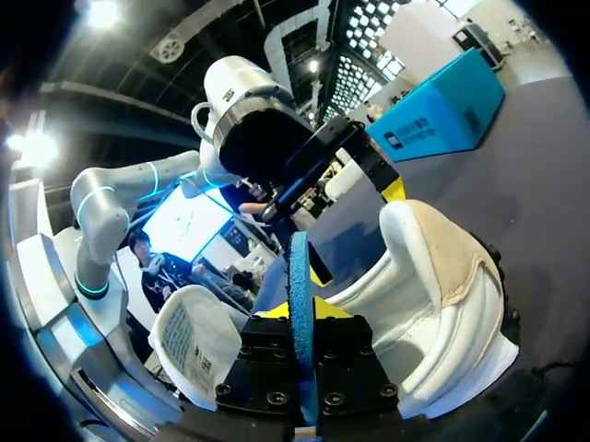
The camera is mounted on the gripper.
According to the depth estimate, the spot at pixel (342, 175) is 1.5 m from the camera.
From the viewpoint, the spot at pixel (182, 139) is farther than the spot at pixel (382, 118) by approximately 4.1 m.
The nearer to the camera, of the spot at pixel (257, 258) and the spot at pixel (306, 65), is the spot at pixel (257, 258).
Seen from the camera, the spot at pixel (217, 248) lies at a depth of 3.9 m.
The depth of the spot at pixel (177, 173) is 0.5 m.
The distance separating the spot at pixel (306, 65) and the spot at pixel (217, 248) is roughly 6.8 m.
